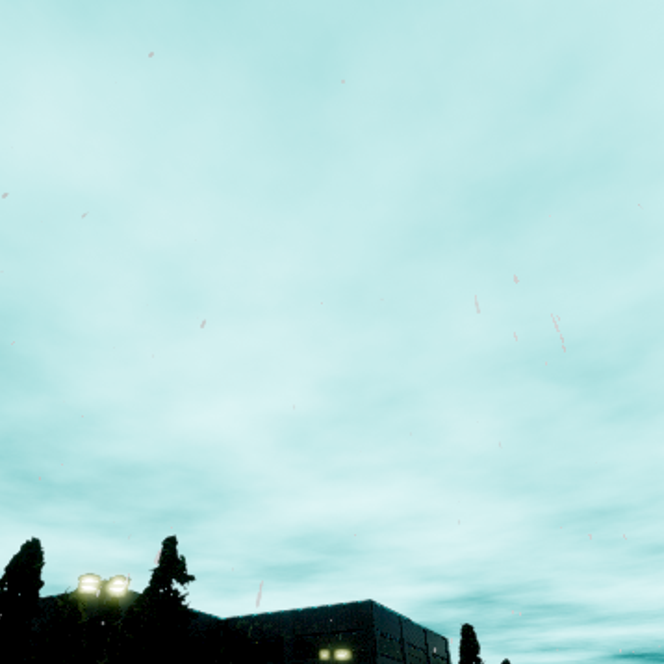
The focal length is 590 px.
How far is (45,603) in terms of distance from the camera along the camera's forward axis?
157 feet

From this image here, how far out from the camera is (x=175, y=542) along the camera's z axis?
3453 cm

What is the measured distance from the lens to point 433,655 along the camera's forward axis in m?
64.9

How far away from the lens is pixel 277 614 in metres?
55.8

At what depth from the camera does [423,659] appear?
62136mm

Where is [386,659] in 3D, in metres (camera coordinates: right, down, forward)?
(4.58, 30.87, 52.62)

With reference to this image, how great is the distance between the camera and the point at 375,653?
50.3 metres

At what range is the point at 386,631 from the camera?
179 feet

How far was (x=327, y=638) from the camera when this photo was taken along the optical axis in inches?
2078

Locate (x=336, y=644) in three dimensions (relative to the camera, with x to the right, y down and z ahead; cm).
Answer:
(7, 2948, 5220)

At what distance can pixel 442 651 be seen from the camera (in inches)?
2693
